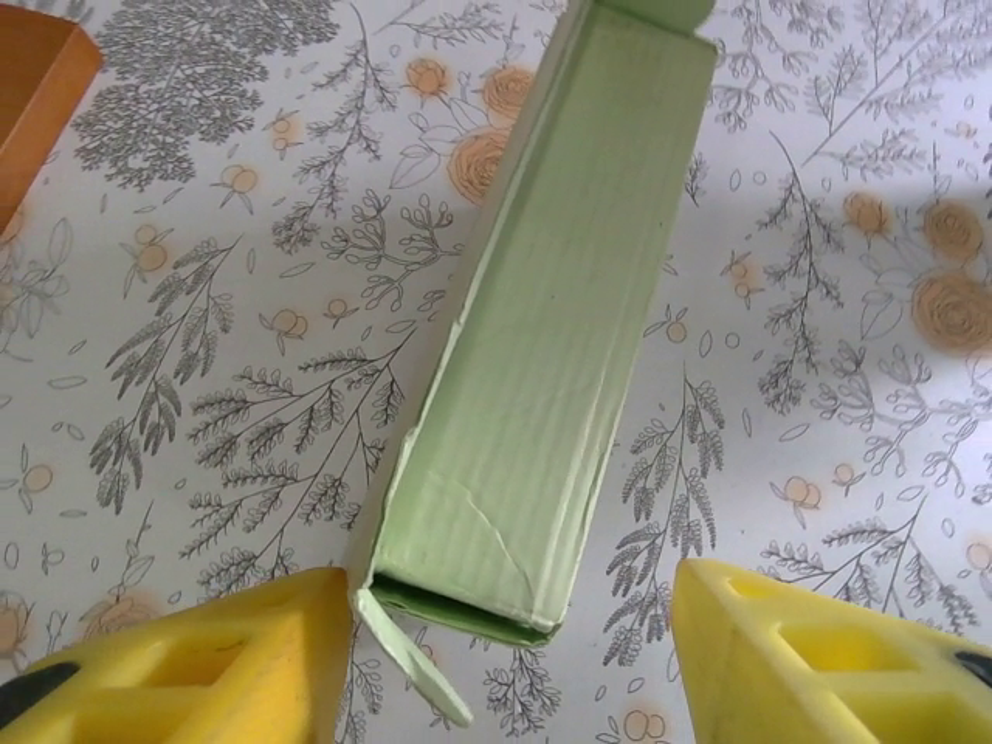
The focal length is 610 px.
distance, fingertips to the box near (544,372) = 1.8 inches
